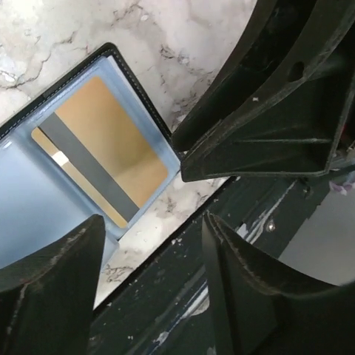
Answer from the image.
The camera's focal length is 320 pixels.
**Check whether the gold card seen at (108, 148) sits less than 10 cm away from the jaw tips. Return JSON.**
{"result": true}

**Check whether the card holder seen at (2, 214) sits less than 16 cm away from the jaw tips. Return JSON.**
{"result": true}

